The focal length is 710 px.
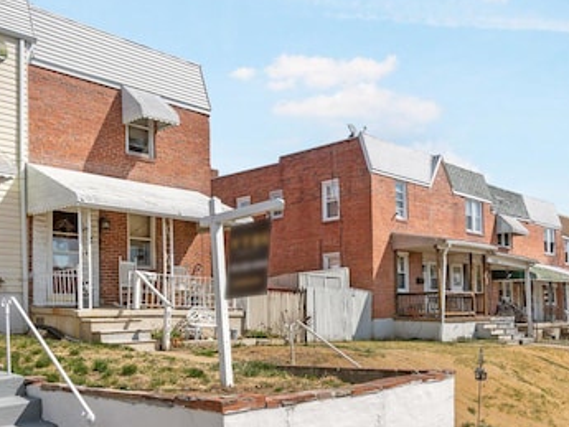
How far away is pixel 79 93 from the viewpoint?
672 inches

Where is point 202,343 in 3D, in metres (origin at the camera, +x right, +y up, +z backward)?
(-1.78, -2.81, -15.24)

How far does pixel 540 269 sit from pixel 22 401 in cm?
3203

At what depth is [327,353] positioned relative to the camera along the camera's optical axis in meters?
15.8

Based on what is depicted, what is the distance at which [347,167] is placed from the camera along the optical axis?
27.9 meters

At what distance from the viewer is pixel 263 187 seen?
102 feet

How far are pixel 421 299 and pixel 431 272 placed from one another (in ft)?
10.6

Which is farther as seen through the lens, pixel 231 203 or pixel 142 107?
pixel 231 203

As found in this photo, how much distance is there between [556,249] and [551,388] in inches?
1122

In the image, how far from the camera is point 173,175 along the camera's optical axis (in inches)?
750

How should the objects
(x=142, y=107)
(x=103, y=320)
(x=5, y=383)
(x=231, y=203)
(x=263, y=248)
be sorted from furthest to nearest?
(x=231, y=203) → (x=142, y=107) → (x=103, y=320) → (x=5, y=383) → (x=263, y=248)

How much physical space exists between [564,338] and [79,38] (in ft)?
87.0

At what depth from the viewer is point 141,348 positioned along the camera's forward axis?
44.9ft

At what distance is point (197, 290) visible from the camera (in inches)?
674

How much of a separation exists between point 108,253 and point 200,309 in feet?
9.33

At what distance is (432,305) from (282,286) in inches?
239

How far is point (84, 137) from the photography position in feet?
55.8

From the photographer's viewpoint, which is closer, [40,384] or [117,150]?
[40,384]

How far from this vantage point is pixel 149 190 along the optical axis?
17652 millimetres

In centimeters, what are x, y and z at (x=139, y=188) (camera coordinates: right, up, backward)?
(-357, 61, -1739)

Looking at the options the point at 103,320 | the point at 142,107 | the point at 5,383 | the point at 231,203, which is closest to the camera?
the point at 5,383

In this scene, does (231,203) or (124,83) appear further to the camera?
(231,203)

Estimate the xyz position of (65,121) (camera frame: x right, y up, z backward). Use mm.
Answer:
(-5164, 2175, -16646)
